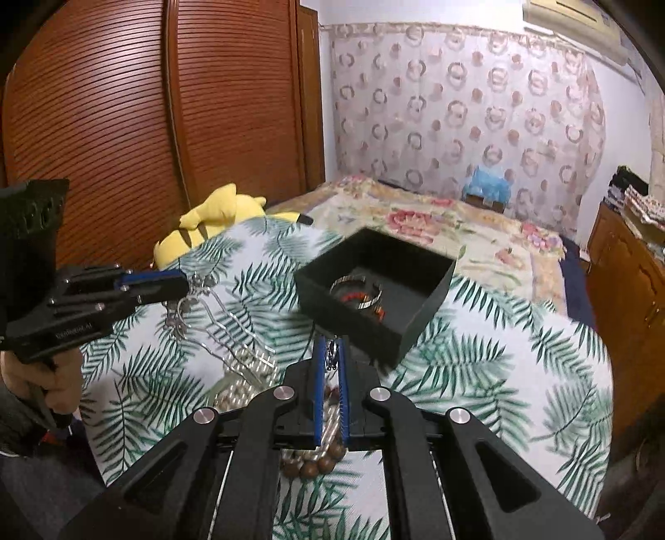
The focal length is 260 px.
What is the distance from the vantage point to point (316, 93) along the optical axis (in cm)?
183.6

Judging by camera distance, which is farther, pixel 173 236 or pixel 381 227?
pixel 381 227

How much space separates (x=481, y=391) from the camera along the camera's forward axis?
0.635ft

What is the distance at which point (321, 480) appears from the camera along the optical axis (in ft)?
0.49

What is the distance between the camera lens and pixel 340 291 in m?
0.31

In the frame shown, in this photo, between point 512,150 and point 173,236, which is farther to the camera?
point 512,150

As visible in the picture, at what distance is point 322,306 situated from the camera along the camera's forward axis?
0.25m

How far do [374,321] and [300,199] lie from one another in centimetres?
113.0

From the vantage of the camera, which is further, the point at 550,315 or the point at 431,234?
the point at 431,234

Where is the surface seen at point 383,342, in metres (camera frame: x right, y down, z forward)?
(0.045, 0.054, 0.213)

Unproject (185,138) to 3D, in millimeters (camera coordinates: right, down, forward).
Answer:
(-561, -542, 754)

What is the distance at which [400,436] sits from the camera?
0.202ft

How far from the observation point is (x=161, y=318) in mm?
294

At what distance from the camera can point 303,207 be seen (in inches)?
44.77

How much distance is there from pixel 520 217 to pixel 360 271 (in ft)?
6.35

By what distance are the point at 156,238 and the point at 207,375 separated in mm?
880

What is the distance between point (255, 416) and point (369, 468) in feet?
0.47

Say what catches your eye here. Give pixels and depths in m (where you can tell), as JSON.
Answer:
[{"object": "silver bangle", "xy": [357, 291]}, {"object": "small pendant", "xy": [331, 355]}, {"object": "slatted wardrobe", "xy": [166, 116], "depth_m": 0.672}]
